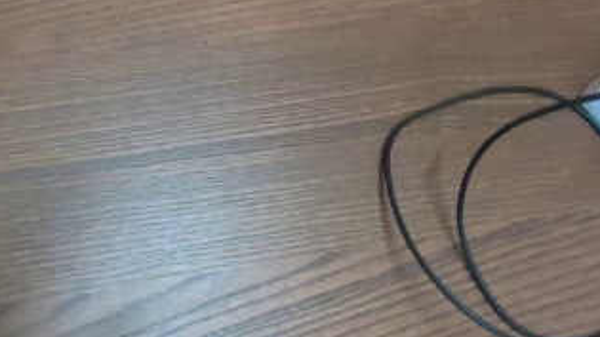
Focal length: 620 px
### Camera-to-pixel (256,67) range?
~19.1 inches

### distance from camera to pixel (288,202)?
~18.3 inches

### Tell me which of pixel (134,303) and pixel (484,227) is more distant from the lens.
Pixel (484,227)

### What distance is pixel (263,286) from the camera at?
~17.4 inches

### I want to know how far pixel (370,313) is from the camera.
~18.3 inches

